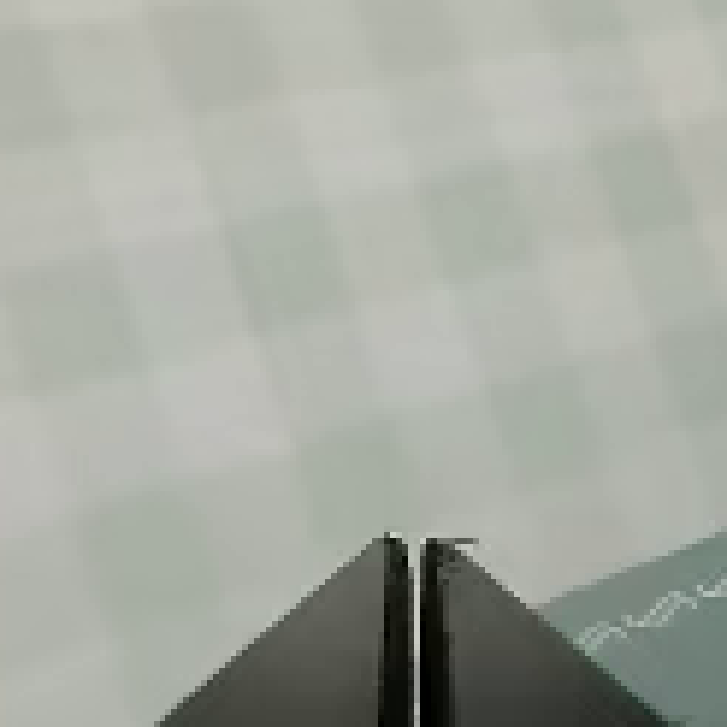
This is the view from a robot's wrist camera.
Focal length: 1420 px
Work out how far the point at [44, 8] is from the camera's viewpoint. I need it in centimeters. 47.7 centimeters from the camera.
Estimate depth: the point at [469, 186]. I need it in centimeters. About 52.7 centimeters.
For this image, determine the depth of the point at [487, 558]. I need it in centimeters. Close to 49.8 centimeters.
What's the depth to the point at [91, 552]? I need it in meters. Estimated at 0.446 meters.
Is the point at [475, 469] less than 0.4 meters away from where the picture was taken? no
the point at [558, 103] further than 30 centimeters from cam yes
